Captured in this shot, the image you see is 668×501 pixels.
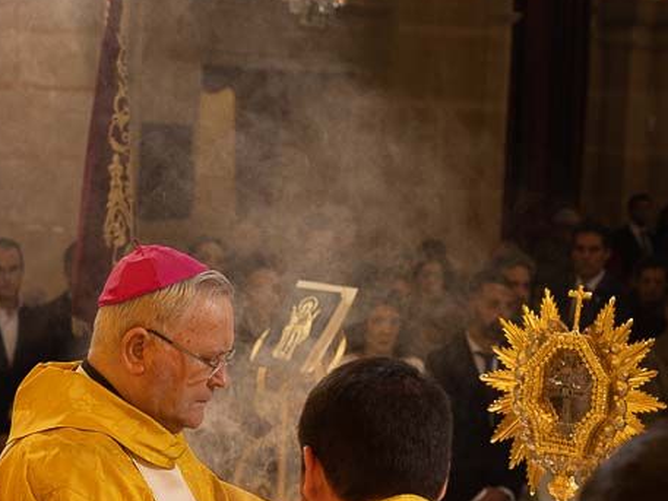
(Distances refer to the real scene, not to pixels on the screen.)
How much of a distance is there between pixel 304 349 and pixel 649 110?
13.1 meters

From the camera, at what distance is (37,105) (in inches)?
474

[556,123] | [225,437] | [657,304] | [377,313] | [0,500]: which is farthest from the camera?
[556,123]

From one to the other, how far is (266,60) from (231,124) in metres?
0.50

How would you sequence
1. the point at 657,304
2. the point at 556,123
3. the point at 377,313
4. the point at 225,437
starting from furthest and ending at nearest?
1. the point at 556,123
2. the point at 657,304
3. the point at 377,313
4. the point at 225,437

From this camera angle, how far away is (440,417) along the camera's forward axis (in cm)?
342

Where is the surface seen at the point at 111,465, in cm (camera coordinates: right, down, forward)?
(-43, 42, 422)

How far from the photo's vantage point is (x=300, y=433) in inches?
135

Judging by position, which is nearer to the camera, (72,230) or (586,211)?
(72,230)

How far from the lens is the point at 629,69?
1892 cm

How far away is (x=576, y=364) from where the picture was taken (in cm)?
425

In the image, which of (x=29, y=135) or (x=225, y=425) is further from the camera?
(x=29, y=135)

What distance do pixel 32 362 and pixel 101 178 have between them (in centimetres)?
136

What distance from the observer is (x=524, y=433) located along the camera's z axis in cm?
429

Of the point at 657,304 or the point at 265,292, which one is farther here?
the point at 657,304

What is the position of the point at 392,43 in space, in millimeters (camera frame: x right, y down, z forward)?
(361, -1297, 13735)

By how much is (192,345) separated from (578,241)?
7602 millimetres

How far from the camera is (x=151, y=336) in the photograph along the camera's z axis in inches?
168

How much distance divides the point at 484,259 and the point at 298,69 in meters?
1.66

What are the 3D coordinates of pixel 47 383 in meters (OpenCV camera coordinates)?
(-0.58, 0.27, 4.35)

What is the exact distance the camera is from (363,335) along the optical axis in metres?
9.36

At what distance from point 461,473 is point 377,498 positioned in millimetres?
5106

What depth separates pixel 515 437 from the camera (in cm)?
437
